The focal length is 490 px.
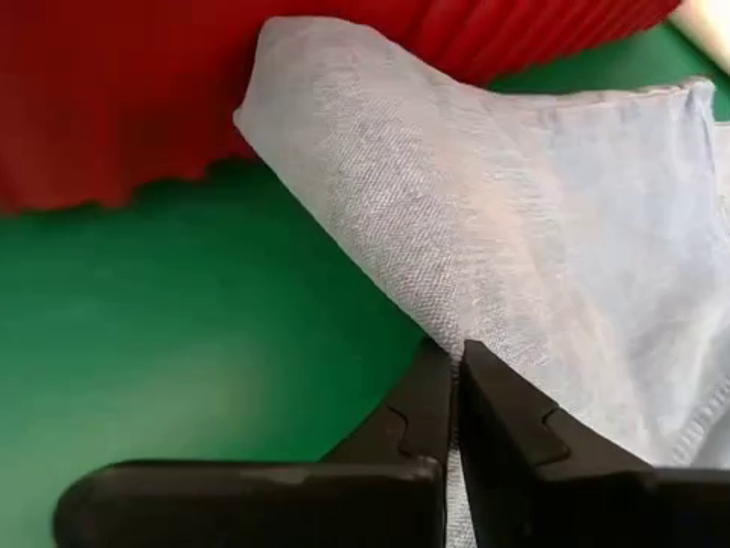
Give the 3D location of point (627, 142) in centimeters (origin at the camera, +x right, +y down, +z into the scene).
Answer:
(16.6, -8.3, 30.2)

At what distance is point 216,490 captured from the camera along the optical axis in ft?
0.117

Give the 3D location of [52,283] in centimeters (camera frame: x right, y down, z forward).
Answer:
(-11.8, 0.4, 19.2)

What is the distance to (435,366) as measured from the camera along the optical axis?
0.089m

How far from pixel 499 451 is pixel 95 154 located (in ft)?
0.564

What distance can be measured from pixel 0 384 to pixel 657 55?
1.692 feet

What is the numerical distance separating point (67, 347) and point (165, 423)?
4.5 cm

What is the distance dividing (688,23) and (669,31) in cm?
2.0

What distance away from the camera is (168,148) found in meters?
0.196

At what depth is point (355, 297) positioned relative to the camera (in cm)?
23.6

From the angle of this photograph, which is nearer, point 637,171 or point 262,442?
point 262,442

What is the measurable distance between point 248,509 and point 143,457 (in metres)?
0.164

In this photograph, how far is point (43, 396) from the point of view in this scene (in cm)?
17.5

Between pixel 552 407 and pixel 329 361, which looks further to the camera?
pixel 329 361

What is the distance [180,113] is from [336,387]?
0.409 ft

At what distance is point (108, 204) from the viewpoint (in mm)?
206

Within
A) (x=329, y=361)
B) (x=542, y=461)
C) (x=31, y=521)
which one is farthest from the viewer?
(x=329, y=361)

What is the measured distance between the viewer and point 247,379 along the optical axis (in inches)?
7.94

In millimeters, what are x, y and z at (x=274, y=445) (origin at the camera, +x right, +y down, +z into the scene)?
(-36, 68, 196)

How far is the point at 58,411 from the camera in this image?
6.89 inches

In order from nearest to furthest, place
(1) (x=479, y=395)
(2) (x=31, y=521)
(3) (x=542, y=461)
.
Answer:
1. (3) (x=542, y=461)
2. (1) (x=479, y=395)
3. (2) (x=31, y=521)

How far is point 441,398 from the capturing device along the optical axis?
0.075 meters
